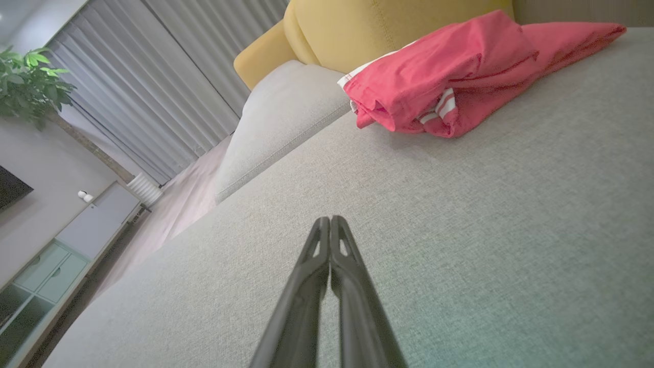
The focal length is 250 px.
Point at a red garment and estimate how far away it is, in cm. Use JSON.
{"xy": [441, 82], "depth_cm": 19.9}
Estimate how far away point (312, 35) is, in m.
1.166
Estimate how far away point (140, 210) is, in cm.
314.9
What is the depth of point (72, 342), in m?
0.417
